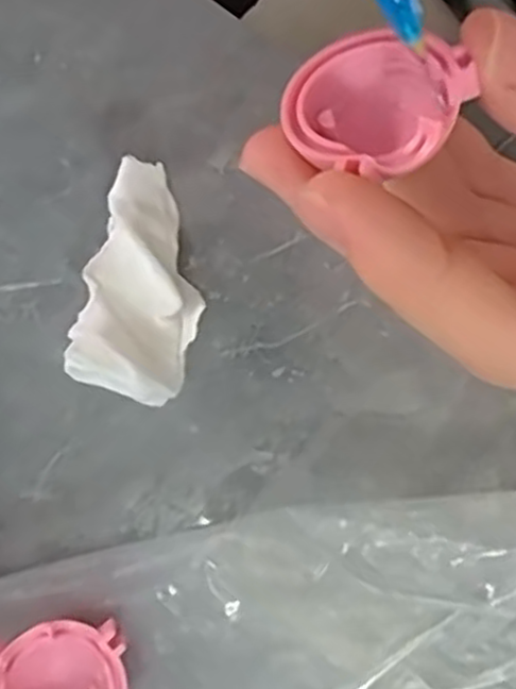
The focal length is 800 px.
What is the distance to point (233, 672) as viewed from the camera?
0.632 feet

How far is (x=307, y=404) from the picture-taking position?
202 millimetres

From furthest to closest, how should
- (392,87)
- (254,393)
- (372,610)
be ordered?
1. (254,393)
2. (372,610)
3. (392,87)

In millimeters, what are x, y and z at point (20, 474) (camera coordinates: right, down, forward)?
(-60, 32, 207)

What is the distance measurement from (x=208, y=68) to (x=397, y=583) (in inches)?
5.51

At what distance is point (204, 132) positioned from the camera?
21.5 cm

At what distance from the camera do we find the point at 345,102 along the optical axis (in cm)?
14.0

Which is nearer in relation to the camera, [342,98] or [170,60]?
[342,98]

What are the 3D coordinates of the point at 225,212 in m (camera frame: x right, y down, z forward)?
(-0.009, -0.035, 0.212)

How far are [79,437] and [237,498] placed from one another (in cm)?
4.3

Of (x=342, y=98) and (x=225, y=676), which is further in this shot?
(x=225, y=676)

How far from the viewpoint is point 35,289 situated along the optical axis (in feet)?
0.70

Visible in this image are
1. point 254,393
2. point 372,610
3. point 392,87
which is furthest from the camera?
point 254,393

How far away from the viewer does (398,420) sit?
7.86 inches

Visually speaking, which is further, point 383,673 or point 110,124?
point 110,124

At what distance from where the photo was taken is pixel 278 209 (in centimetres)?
21.1

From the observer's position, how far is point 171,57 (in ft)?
0.72

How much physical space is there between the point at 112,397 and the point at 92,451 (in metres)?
0.01

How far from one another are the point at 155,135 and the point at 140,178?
0.02 m

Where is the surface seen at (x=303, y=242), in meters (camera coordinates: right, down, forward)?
(0.012, -0.027, 0.208)

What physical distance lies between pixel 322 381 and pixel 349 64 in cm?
8.7

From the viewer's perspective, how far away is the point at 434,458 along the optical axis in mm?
197
